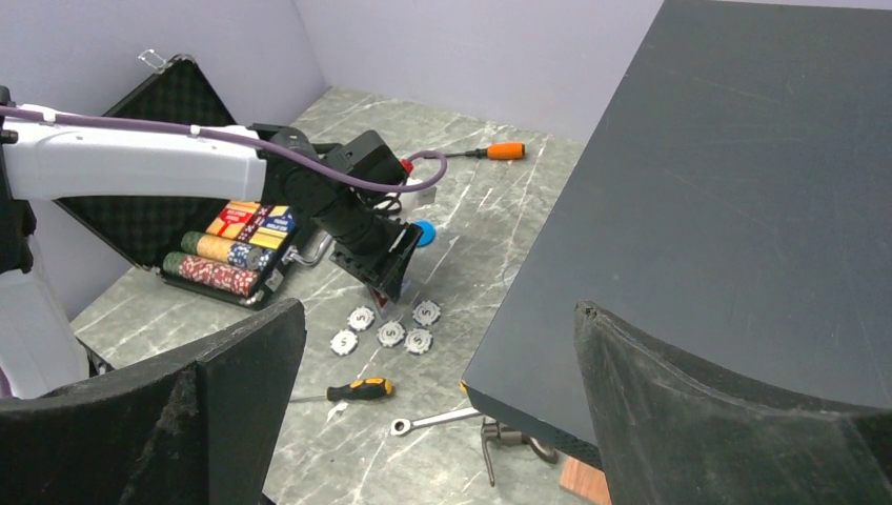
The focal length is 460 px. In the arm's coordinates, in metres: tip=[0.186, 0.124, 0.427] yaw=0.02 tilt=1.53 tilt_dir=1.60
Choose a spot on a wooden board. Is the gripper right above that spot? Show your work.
Wooden board: at (584, 481)
Where the gripper would land: (481, 418)
Error right in the picture ≈ 0.071 m
Error up in the picture ≈ 0.026 m (measured parallel to the ground, though from here the point appears below the landing spot)
Picture right, in the arm's axes = (cos(yaw), sin(yaw)) = (cos(0.02), sin(0.02)) = (1.000, 0.020)
Picture up, in the arm's axes = (-sin(yaw), cos(yaw)) = (-0.020, 1.000)
Move = error right × picture right + error up × picture up = 0.071 × (1.000, 0.020) + 0.026 × (-0.020, 1.000) = (0.070, 0.027) m
Target = tip + move = (0.186, 0.124) + (0.070, 0.027) = (0.256, 0.151) m
Length of the move = √(0.070² + 0.027²) = 0.075 m
Lined up (within 0.02 m)? 0.075 ≥ 0.02, so no
